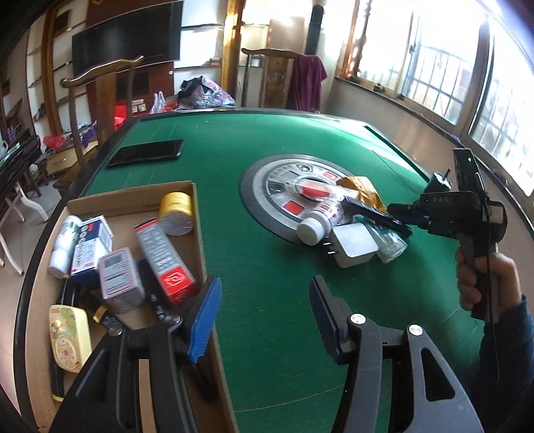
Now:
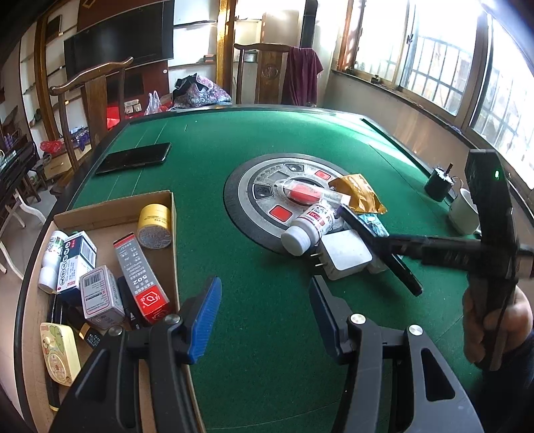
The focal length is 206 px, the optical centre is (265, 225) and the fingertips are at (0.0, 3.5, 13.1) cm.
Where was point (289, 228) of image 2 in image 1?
[303, 220]
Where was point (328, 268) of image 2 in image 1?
[339, 257]
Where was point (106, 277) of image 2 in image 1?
[128, 258]
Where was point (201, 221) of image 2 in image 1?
[219, 212]
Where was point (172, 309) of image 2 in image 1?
[196, 290]
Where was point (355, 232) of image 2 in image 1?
[362, 225]
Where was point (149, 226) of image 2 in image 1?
[173, 212]
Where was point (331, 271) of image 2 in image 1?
[341, 259]
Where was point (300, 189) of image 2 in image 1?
[312, 185]
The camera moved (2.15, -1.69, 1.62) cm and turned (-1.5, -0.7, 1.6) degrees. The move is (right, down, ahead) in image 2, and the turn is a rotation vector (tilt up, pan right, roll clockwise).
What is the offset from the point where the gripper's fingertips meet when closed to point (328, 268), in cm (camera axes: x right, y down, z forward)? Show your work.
In image 1: (339, 257)
Lens distortion: too large to triangulate
Depth: about 19.7 cm
Right of the camera: about 6.4 cm
Down from the camera: about 4.4 cm
Offset = (right, down, depth) - fingertips = (6.4, 4.4, 19.7) - (0.0, 3.5, 13.1) = (6.4, 0.9, 6.6) cm
Between the fingers? no
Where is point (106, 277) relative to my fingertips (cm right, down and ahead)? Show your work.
In image 1: (128, 258)
Lens distortion: too large to triangulate
Depth: about 13.4 cm
Right of the camera: about -13.6 cm
Down from the camera: about 4.5 cm
Offset = (right, down, depth) - fingertips = (-13.6, 4.5, 13.4) - (0.0, 3.5, 13.1) = (-13.6, 1.0, 0.3) cm
Between the fingers? no
